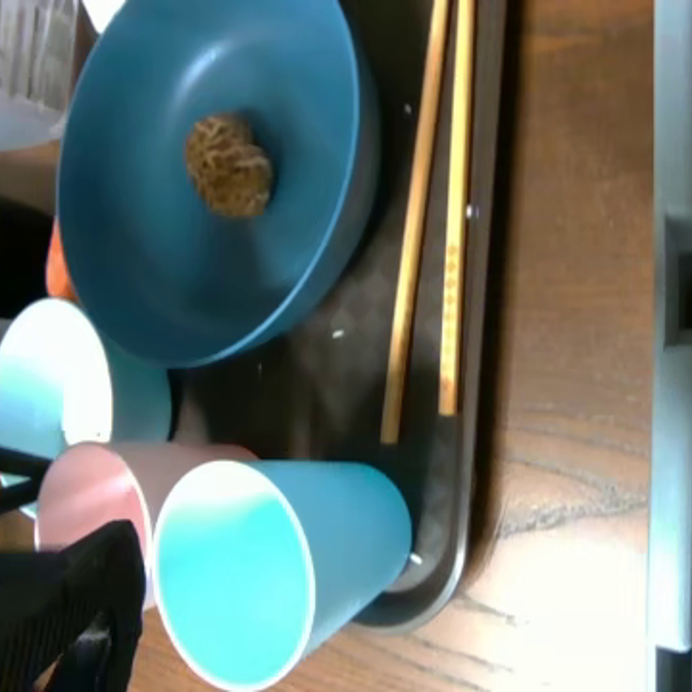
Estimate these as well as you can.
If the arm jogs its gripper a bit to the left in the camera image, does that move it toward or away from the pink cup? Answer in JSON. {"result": "toward"}
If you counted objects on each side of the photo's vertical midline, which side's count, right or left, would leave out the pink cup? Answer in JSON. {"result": "right"}
